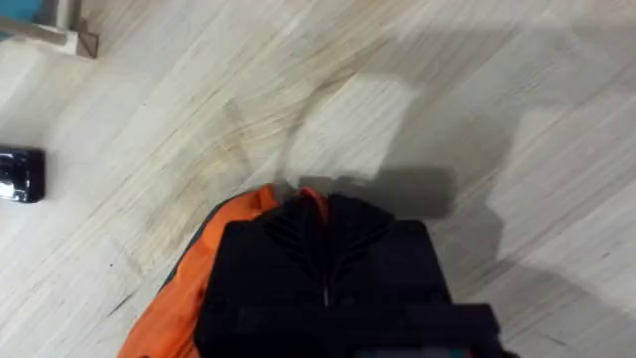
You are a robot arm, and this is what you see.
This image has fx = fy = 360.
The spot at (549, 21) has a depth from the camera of 0.184 m.
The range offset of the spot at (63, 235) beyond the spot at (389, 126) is 0.072 m.
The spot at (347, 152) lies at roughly 0.216 m from the camera.
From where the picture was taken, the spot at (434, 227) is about 0.206 m away.
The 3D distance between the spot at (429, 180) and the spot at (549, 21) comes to 0.100 m.
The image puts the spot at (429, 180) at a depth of 0.205 m.
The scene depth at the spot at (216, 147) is 0.240 m.
